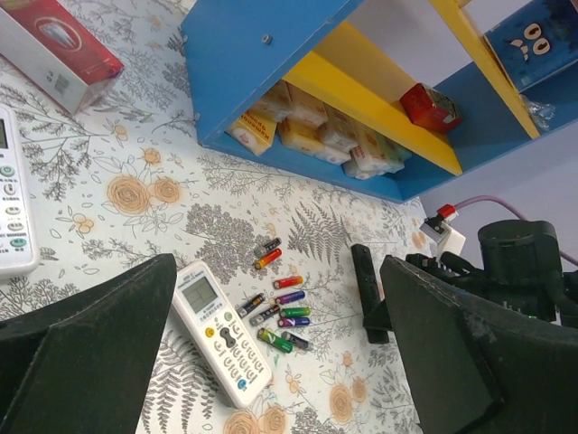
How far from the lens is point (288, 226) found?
1.548ft

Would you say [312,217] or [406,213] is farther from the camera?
[406,213]

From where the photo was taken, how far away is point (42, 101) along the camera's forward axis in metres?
0.303

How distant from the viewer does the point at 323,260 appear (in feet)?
1.629

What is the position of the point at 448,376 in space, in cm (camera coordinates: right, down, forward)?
(4.3, 4.0, 9.1)

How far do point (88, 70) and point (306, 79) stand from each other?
0.648 ft

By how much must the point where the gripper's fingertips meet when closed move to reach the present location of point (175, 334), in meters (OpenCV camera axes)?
(-0.090, 0.080, 0.154)

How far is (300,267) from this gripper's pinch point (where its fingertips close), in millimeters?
310

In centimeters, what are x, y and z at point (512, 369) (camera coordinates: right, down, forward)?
(4.3, 2.8, 6.6)

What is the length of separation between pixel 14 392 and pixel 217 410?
275mm

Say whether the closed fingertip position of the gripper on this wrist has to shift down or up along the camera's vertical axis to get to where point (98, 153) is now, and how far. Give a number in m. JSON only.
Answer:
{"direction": "up", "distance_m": 0.079}

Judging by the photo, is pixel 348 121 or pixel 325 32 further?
pixel 348 121

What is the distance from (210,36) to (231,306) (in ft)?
1.029

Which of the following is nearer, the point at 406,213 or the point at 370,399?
the point at 370,399

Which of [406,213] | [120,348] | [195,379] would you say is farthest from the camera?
[406,213]

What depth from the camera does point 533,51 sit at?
1.661 feet

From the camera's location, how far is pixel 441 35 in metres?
0.752

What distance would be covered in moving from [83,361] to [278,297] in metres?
0.325

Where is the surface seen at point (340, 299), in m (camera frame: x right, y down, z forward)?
(0.081, 0.109, 0.488)

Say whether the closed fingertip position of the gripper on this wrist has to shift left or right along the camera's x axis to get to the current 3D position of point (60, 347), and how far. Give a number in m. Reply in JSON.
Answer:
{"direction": "left", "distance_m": 0.045}

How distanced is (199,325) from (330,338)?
203 millimetres

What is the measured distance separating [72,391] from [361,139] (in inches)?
22.40

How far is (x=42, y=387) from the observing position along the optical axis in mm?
68

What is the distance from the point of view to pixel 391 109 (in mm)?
510

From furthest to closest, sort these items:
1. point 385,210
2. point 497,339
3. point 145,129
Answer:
1. point 385,210
2. point 145,129
3. point 497,339

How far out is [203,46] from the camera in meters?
0.428

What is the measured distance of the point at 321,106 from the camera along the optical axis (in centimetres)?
51.8
